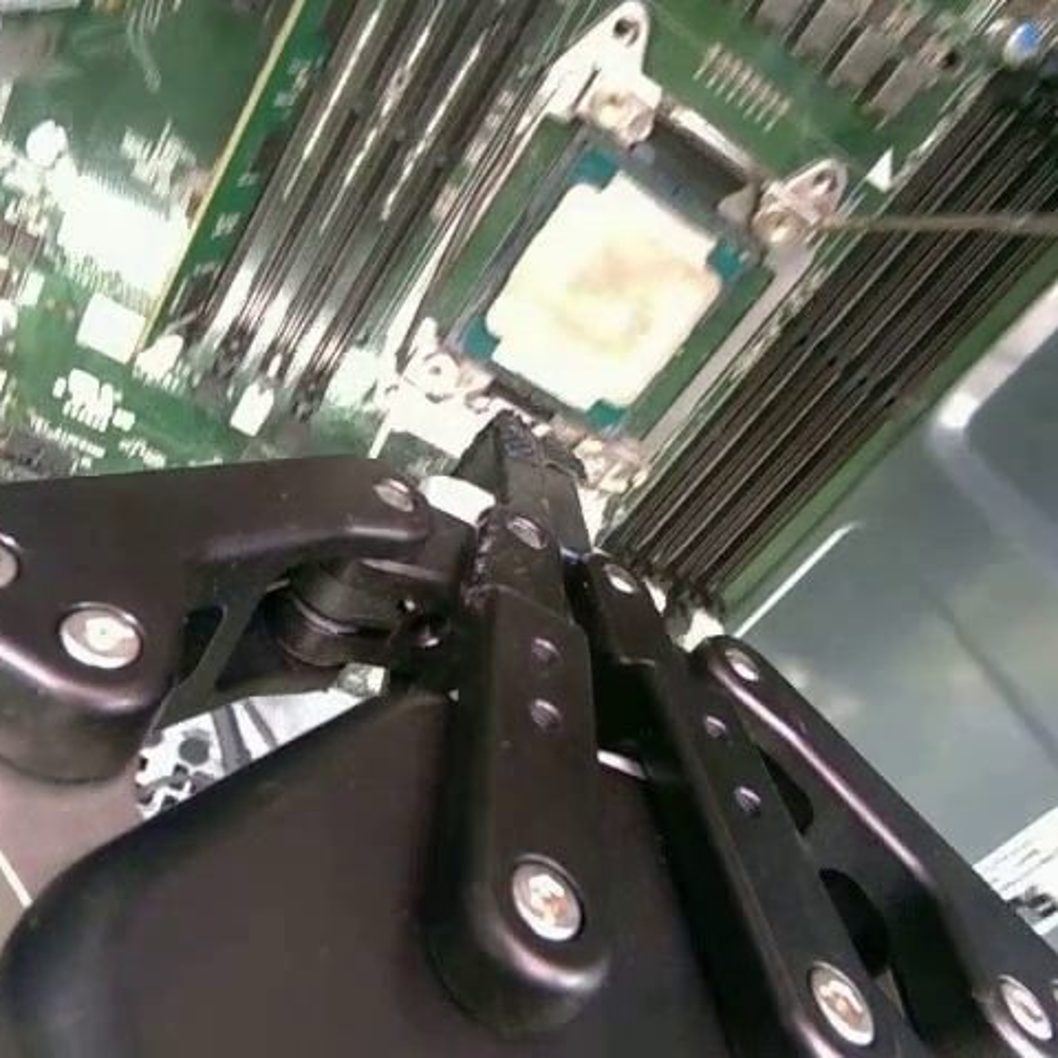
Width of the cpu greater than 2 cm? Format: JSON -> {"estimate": true}
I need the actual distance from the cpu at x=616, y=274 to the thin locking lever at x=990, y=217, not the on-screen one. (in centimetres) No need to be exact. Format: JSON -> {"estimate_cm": 9}
